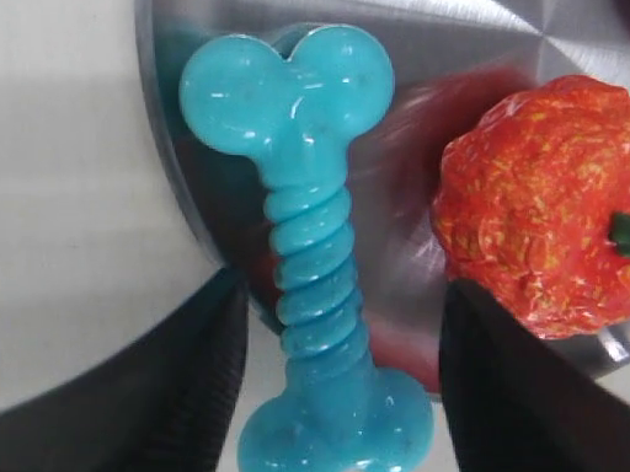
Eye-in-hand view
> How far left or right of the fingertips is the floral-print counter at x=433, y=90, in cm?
No floral-print counter visible.
